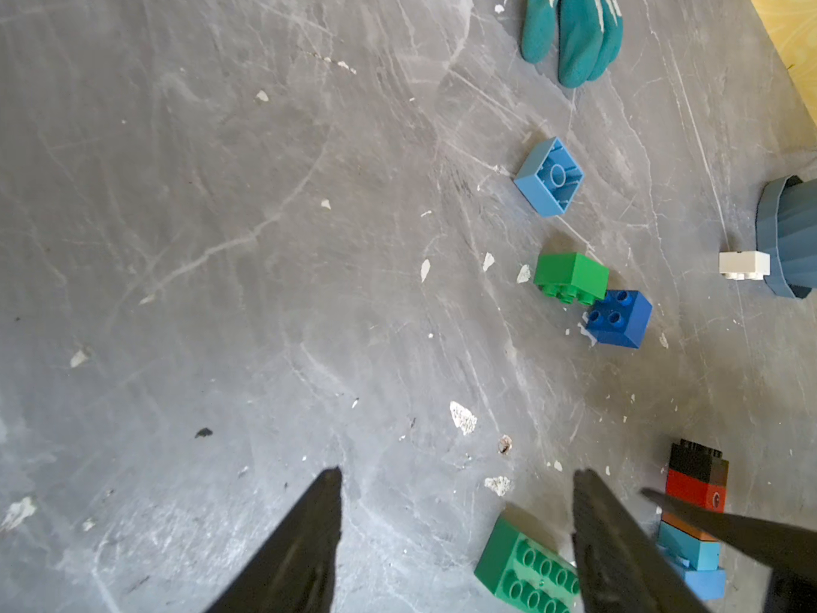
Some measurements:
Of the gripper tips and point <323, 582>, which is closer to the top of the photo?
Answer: The gripper tips are nearer the top of the photo than point <323, 582>.
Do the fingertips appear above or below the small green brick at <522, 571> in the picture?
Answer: The fingertips appear above the small green brick at <522, 571> in the picture.
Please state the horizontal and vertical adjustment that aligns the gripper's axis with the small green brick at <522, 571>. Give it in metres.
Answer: Go 0.04 m right and 0.15 m down.
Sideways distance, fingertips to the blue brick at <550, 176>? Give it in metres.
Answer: 0.06 m right, more or less.
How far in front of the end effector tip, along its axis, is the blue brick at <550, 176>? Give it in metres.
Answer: 0.18 m or so.
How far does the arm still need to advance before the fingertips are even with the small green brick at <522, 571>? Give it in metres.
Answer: Close to 0.06 m.
